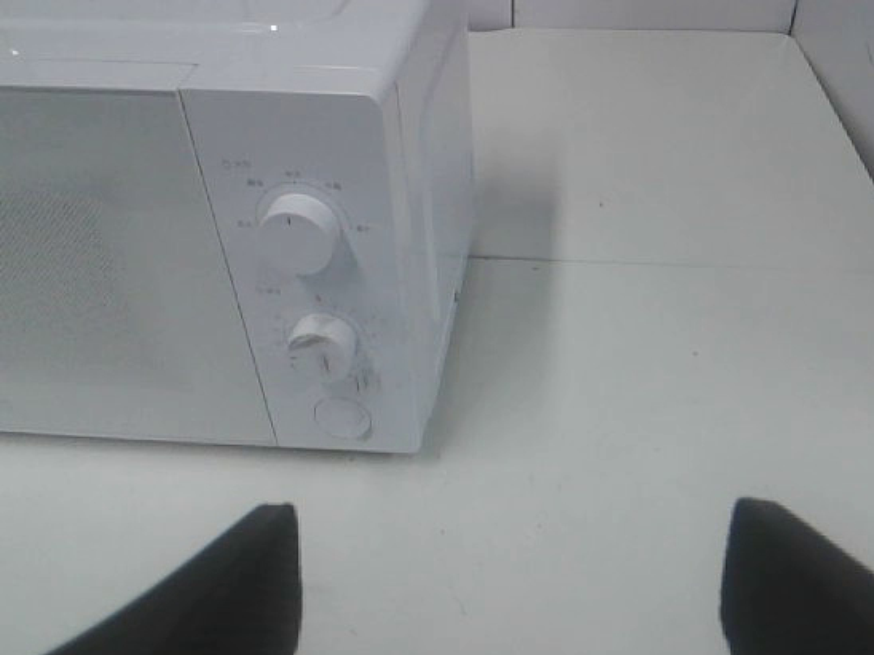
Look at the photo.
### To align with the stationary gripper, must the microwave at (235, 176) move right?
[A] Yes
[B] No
A

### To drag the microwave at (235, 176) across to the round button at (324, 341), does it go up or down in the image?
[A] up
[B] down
B

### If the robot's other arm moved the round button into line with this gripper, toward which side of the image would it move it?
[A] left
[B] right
B

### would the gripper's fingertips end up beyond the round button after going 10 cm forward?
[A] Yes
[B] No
B

